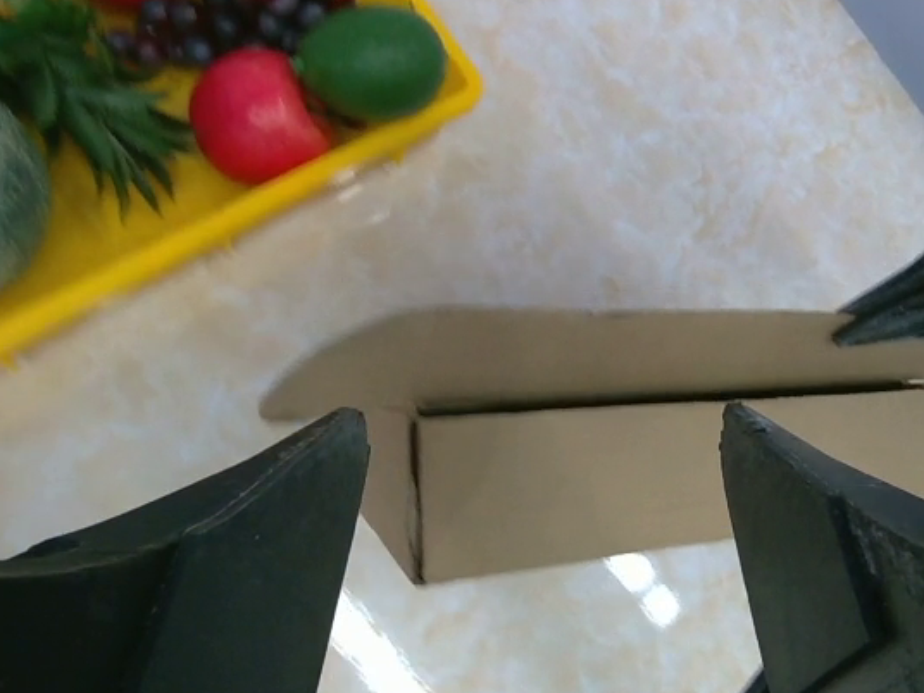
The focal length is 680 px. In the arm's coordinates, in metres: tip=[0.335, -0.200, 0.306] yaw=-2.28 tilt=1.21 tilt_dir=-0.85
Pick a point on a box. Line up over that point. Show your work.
Box: at (545, 438)
Spot straight below the gripper: (449, 472)
Offset right in the image ≈ 0.035 m
Offset up in the image ≈ 0.013 m
Image right, in the arm's axes = (cos(yaw), sin(yaw)) = (cos(-2.28), sin(-2.28)) = (-0.651, -0.759)
Image up, in the arm's axes = (-sin(yaw), cos(yaw)) = (0.759, -0.651)
Move = offset right × image right + offset up × image up = 0.035 × (-0.651, -0.759) + 0.013 × (0.759, -0.651) = (-0.013, -0.035) m
New position = tip + move = (0.335, -0.200) + (-0.013, -0.035) = (0.322, -0.235) m
Distance to move = √((-0.013)² + (-0.035)²) = 0.037 m
Already lined up (within 0.02 m)? 0.037 ≥ 0.02, so no
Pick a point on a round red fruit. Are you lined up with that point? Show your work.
Round red fruit: at (257, 130)
Spot straight below the gripper: (449, 472)
Offset right in the image ≈ -0.092 m
Offset up in the image ≈ 0.191 m
Image right, in the arm's axes = (cos(yaw), sin(yaw)) = (cos(-2.28), sin(-2.28)) = (-0.651, -0.759)
Image up, in the arm's axes = (-sin(yaw), cos(yaw)) = (0.759, -0.651)
Move = offset right × image right + offset up × image up = -0.092 × (-0.651, -0.759) + 0.191 × (0.759, -0.651) = (0.205, -0.055) m
New position = tip + move = (0.335, -0.200) + (0.205, -0.055) = (0.540, -0.255) m
Distance to move = √(0.205² + (-0.055)²) = 0.212 m
Lined up (within 0.02 m)? 0.212 ≥ 0.02, so no
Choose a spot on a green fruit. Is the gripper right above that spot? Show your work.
Green fruit: at (373, 61)
Spot straight below the gripper: (449, 472)
Offset right in the image ≈ -0.036 m
Offset up in the image ≈ 0.223 m
Image right, in the arm's axes = (cos(yaw), sin(yaw)) = (cos(-2.28), sin(-2.28)) = (-0.651, -0.759)
Image up, in the arm's axes = (-sin(yaw), cos(yaw)) = (0.759, -0.651)
Move = offset right × image right + offset up × image up = -0.036 × (-0.651, -0.759) + 0.223 × (0.759, -0.651) = (0.193, -0.118) m
New position = tip + move = (0.335, -0.200) + (0.193, -0.118) = (0.528, -0.318) m
Distance to move = √(0.193² + (-0.118)²) = 0.226 m
Lined up (within 0.02 m)? 0.226 ≥ 0.02, so no
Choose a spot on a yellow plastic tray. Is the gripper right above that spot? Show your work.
Yellow plastic tray: at (85, 240)
Spot straight below the gripper: (449, 472)
Offset right in the image ≈ -0.181 m
Offset up in the image ≈ 0.141 m
Image right, in the arm's axes = (cos(yaw), sin(yaw)) = (cos(-2.28), sin(-2.28)) = (-0.651, -0.759)
Image up, in the arm's axes = (-sin(yaw), cos(yaw)) = (0.759, -0.651)
Move = offset right × image right + offset up × image up = -0.181 × (-0.651, -0.759) + 0.141 × (0.759, -0.651) = (0.225, 0.046) m
New position = tip + move = (0.335, -0.200) + (0.225, 0.046) = (0.560, -0.154) m
Distance to move = √(0.225² + 0.046²) = 0.230 m
Lined up (within 0.02 m)? 0.230 ≥ 0.02, so no
